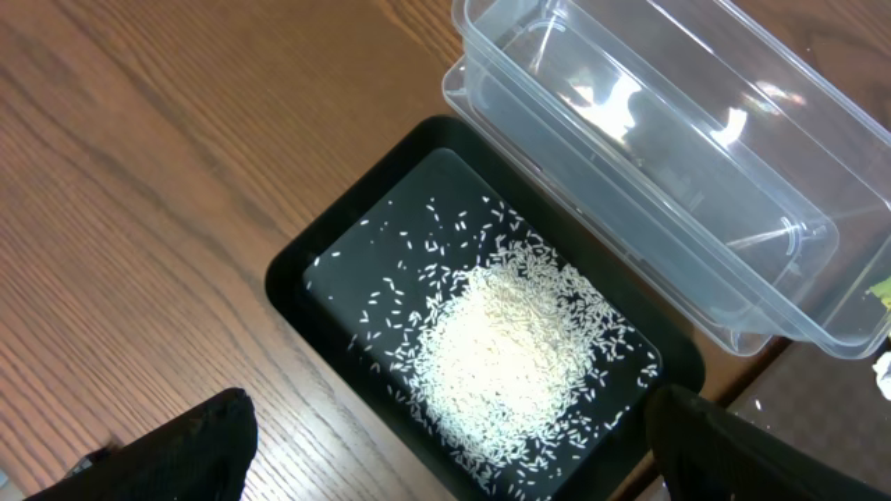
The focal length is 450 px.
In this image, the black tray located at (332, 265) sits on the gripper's left.
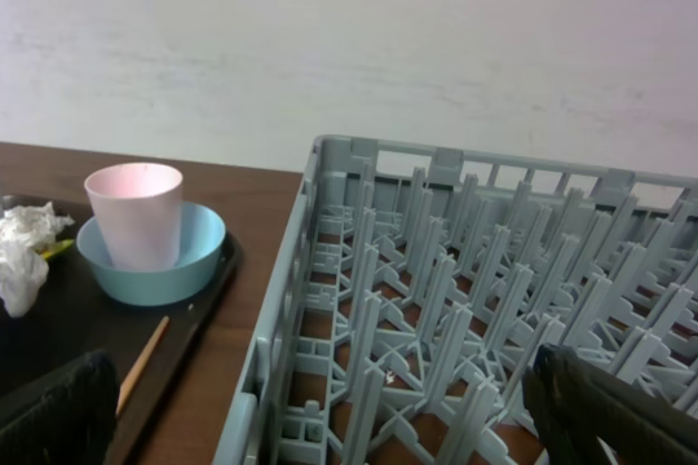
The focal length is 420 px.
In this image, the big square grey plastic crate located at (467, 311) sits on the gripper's right.
